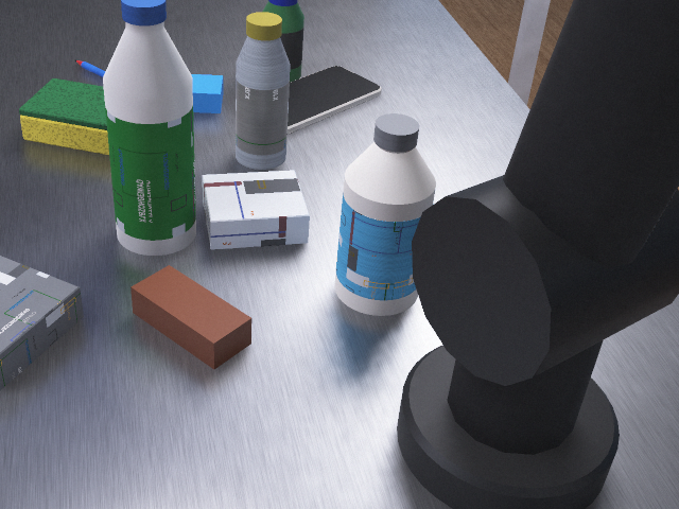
- Tell me the distance from the camera to the block near x=207, y=93. I need it in millimeters.
- about 887 millimetres
- Which of these is closer to the viewer: pixel x=300, y=130 or the bottle near x=151, y=135?
- the bottle near x=151, y=135
- Depth of pixel x=502, y=250 from the viewer? I need it in millimeters.
- about 436 millimetres
- Checking: how far is pixel x=227, y=100 from my camera right now? I need it in millimeters.
- about 925 millimetres
- whether pixel x=524, y=314 is farther from the viewer than pixel x=91, y=228
- no
- How far is pixel x=188, y=183 from me, looking through this camera? I need it in millimeters.
- about 691 millimetres
